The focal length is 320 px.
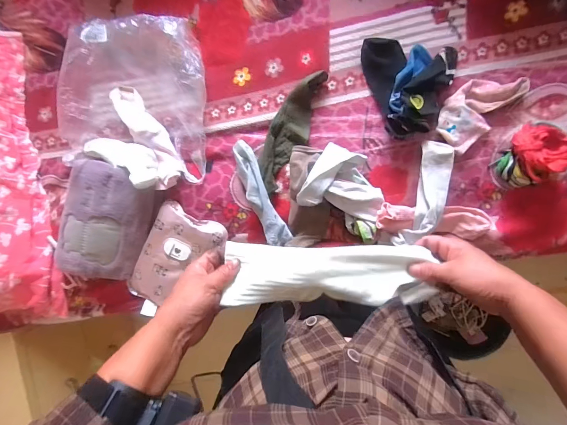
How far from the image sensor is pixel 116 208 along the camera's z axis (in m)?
0.667

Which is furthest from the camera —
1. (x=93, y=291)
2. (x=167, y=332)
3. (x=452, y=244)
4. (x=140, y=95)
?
(x=93, y=291)

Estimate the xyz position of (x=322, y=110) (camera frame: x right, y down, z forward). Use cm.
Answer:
(8.1, -21.2, 66.0)

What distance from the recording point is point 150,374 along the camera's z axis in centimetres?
30.7

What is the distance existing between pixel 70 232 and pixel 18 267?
144 mm

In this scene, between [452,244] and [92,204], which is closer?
[452,244]

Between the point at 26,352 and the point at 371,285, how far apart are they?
3.106 feet

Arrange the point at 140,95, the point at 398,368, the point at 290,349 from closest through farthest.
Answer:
1. the point at 398,368
2. the point at 290,349
3. the point at 140,95

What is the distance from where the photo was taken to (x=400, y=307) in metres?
0.368

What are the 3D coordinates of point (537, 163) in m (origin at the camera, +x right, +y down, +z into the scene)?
(0.442, -0.085, 0.553)

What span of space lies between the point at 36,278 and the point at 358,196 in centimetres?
73.7

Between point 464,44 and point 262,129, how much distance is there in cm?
42.7

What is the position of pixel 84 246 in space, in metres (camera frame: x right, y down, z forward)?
(-0.425, 0.073, 0.677)

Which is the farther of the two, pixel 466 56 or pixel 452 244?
pixel 466 56

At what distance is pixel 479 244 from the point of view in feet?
2.119

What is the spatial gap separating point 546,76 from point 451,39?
0.610ft

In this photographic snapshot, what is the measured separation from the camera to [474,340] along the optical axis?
91.5 cm

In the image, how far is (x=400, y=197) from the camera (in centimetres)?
65.1

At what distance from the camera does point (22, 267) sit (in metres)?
0.700

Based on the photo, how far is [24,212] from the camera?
0.726m

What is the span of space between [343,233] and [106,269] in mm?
523

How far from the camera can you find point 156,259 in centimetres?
69.8

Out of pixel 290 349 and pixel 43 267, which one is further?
pixel 43 267
